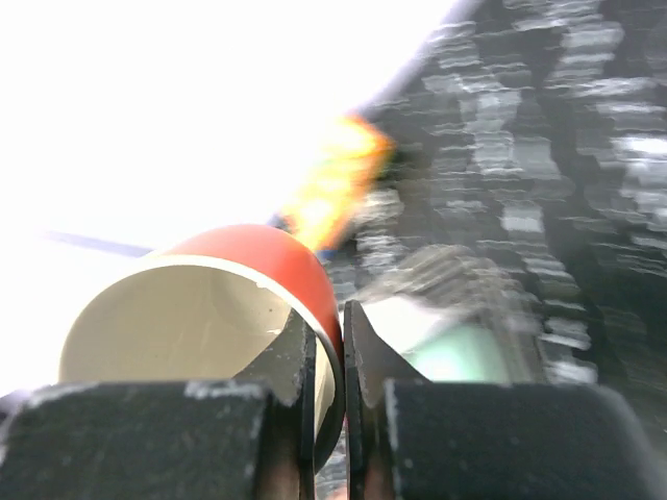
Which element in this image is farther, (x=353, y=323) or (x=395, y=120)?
(x=395, y=120)

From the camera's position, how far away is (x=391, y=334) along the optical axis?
36.4cm

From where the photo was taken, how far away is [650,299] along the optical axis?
12.65 inches

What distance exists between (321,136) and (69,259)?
607mm

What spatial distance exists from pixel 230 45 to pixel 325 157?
0.28m

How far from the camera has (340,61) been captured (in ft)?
2.06

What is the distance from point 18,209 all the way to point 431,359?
911 mm

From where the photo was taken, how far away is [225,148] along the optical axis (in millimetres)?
757

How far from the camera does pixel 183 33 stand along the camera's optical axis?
56.1 cm

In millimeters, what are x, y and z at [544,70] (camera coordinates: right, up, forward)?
(231, 205, 450)

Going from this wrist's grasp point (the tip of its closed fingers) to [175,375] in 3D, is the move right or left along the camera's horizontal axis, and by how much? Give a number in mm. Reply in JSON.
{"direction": "left", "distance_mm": 63}

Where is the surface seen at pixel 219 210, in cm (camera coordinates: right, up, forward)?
(-26.8, 9.8, 92.3)

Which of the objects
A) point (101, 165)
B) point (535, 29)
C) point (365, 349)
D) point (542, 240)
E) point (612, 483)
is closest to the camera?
point (612, 483)

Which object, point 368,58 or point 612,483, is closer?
point 612,483

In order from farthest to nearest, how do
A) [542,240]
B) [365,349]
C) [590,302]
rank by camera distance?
[542,240] > [590,302] > [365,349]

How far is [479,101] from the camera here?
0.52 m

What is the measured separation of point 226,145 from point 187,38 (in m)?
0.21

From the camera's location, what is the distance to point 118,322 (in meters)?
0.14

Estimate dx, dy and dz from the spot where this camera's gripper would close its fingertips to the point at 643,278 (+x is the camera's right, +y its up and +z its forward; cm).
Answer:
(25.1, 0.0, 18.0)

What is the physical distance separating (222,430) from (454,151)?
0.55 meters

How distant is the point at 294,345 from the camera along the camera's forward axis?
0.10 m

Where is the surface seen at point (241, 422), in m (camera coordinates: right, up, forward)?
(-0.010, -0.017, 0.040)

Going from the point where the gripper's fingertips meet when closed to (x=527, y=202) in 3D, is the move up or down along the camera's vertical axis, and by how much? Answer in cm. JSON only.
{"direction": "up", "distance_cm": 7.5}

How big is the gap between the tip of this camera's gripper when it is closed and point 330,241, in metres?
0.53

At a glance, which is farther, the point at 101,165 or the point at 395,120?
the point at 101,165

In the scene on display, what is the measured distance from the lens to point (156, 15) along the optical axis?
0.53m

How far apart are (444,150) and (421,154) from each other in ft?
0.15
